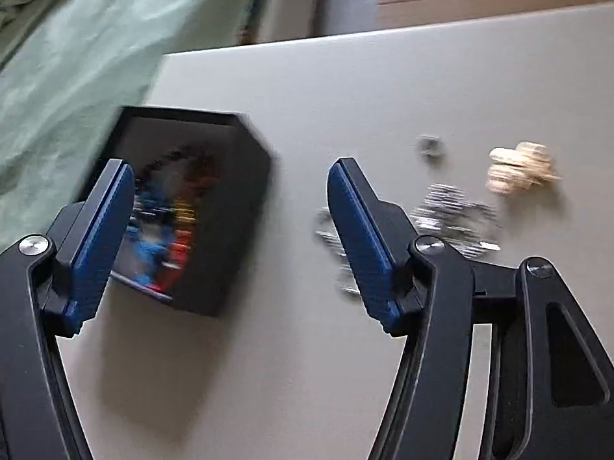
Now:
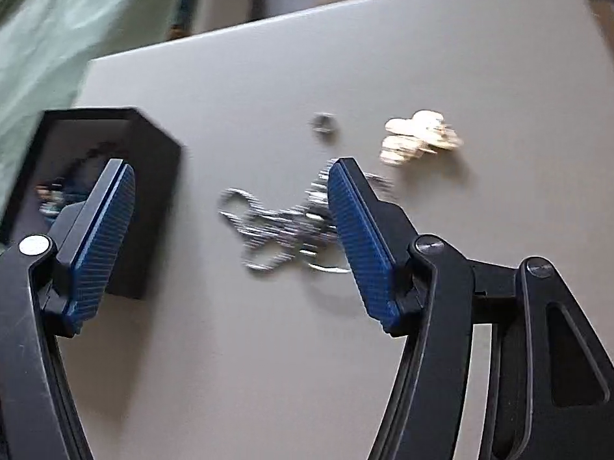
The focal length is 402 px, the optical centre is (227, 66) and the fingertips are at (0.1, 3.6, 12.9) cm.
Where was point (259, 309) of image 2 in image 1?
[352, 331]
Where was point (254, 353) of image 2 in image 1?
[343, 377]
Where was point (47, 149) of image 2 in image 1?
[122, 146]
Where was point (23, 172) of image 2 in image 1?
[96, 166]
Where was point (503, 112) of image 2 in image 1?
[597, 149]
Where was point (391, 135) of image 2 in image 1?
[496, 164]
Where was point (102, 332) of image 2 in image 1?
[168, 346]
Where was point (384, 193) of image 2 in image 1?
[489, 221]
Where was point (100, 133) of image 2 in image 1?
[185, 135]
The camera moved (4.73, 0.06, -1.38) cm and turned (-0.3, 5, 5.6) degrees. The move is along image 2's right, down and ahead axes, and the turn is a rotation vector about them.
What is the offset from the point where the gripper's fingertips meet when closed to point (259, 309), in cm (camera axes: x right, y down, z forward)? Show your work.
Same point in image 1: (352, 331)
Lens distortion: too large to triangulate
Estimated depth ≈ 19.1 cm
Right of the camera ≈ 1.8 cm
Down from the camera ≈ 13.4 cm
Offset = (right, down, depth) − fingertips = (1.8, 13.4, 19.1) − (0.1, 3.6, 12.9) = (1.7, 9.8, 6.2) cm
Between the fingers? no
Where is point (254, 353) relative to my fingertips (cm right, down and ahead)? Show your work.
Same point in image 1: (343, 377)
Lens distortion: too large to triangulate
Estimated depth ≈ 17.6 cm
Right of the camera ≈ 1.5 cm
Down from the camera ≈ 15.5 cm
Offset = (right, down, depth) − fingertips = (1.5, 15.5, 17.6) − (0.1, 3.6, 12.9) = (1.4, 11.9, 4.7) cm
Between the fingers? no
